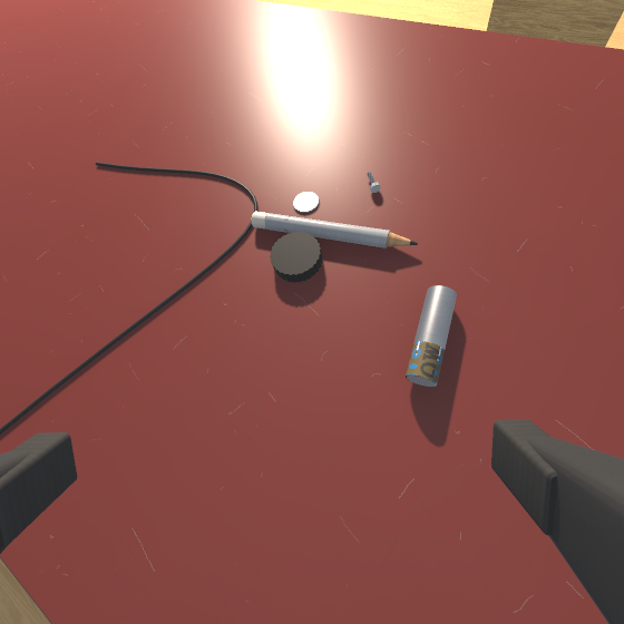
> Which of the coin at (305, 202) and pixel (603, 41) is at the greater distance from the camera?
pixel (603, 41)
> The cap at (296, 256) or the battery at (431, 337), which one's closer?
battery
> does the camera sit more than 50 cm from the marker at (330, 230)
No
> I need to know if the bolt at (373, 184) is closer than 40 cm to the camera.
Yes
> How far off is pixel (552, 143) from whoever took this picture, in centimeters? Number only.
32.0
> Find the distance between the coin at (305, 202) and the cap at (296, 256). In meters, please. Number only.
0.069
